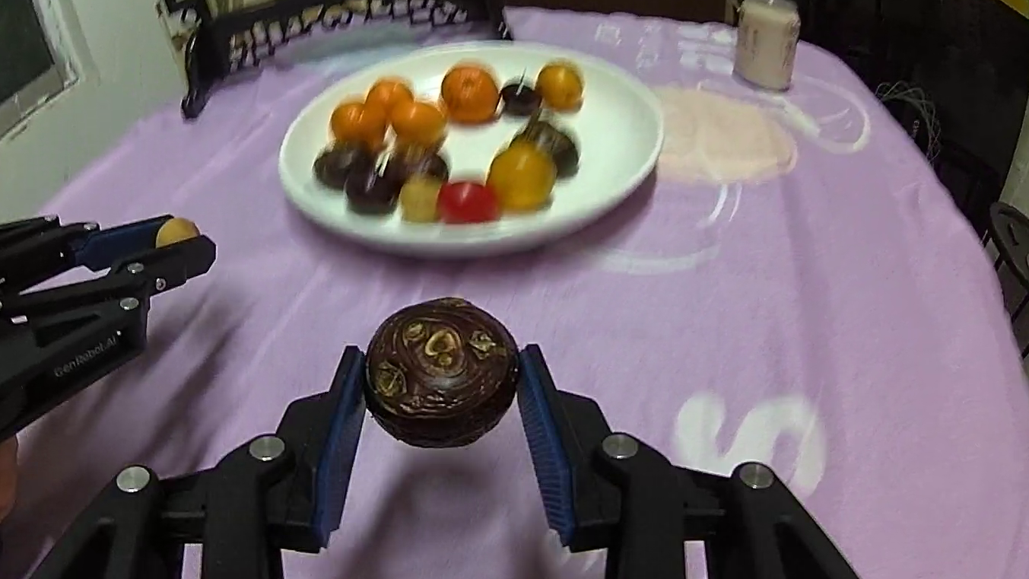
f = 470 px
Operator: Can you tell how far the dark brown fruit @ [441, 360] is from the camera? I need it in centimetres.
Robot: 10.8 cm or so.
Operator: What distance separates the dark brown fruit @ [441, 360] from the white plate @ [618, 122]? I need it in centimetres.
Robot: Best guess: 25.9 cm.
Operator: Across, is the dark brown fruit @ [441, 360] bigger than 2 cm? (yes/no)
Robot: Yes.
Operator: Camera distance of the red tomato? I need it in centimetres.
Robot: About 23.6 cm.
